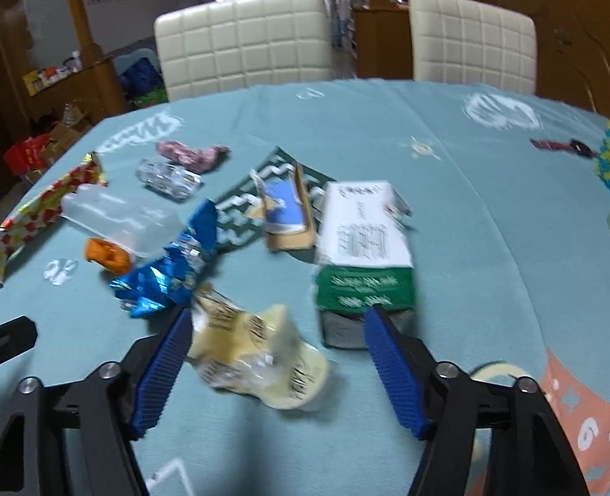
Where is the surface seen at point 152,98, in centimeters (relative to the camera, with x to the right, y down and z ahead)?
(-130.6, -130.3, 216.2)

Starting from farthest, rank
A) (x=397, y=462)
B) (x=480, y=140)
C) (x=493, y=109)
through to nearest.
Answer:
(x=493, y=109)
(x=480, y=140)
(x=397, y=462)

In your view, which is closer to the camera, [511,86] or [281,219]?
[281,219]

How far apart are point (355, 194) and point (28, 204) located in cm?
33.3

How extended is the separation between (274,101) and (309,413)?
0.44 meters

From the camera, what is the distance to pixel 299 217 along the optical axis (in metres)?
0.22

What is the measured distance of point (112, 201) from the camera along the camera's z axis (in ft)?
0.77

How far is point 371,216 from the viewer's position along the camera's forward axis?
17.4cm

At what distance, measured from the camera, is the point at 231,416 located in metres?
0.14

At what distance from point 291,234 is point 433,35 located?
65.7cm

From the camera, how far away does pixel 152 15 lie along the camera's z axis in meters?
3.21

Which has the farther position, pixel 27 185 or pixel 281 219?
pixel 27 185

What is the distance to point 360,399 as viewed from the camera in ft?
0.46

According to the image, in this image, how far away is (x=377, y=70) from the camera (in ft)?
5.30

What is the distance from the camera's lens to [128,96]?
7.027 ft

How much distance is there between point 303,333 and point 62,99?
2694mm

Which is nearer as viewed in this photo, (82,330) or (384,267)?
(384,267)

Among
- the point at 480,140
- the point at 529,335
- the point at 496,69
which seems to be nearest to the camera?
the point at 529,335

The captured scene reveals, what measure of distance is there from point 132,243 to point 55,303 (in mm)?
96

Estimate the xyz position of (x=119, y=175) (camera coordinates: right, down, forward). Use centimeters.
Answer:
(-23.7, -9.3, 32.9)

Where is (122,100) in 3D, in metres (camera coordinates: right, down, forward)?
(-1.406, -1.151, 1.841)

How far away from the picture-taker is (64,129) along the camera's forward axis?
1.60m

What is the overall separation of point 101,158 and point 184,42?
36.5 cm
